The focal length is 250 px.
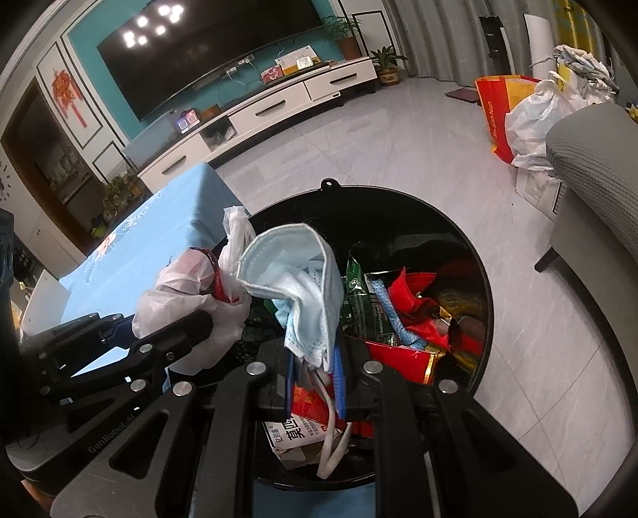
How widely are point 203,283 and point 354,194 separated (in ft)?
0.444

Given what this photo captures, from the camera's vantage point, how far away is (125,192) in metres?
1.576

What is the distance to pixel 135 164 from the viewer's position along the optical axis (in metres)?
1.467

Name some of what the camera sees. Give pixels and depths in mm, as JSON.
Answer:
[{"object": "green wrapper", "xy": [359, 303], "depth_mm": 159}, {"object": "pale blue face mask", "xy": [298, 287], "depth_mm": 95}, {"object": "black bin", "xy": [474, 263], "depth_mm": 120}, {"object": "printed carton", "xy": [302, 430], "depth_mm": 121}]

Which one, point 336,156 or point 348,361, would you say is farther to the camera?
point 336,156

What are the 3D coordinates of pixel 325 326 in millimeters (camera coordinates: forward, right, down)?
(91, 4, 26)

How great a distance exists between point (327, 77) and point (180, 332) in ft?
6.442

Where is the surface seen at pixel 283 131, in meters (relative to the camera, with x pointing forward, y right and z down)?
(1.704, -0.250, -0.986)

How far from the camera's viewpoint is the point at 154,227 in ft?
1.165

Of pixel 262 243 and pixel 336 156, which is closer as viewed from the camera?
pixel 262 243

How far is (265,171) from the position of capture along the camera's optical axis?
4.360 ft

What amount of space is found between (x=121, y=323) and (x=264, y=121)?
71.97 inches

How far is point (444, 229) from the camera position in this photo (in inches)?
5.89

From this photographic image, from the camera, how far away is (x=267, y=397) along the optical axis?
2.67 inches

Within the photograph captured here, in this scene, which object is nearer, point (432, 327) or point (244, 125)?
point (432, 327)

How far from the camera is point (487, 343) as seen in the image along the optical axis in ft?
0.294

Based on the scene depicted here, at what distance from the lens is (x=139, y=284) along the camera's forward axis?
260 millimetres

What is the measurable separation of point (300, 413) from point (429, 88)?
2204mm
